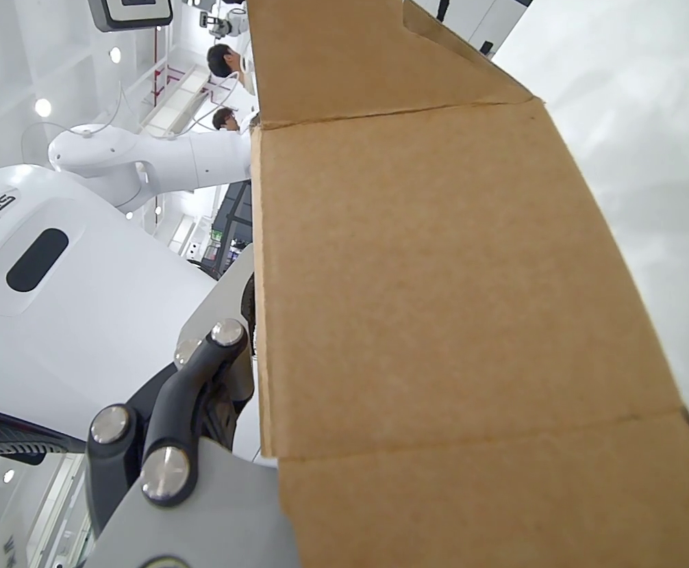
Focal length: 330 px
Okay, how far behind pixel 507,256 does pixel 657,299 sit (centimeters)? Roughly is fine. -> 19 centimeters
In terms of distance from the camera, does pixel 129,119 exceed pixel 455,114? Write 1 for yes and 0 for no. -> 1
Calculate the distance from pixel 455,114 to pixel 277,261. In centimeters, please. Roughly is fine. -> 5 centimeters
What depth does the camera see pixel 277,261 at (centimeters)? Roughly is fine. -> 7 centimeters
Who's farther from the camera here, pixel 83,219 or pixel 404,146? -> pixel 83,219
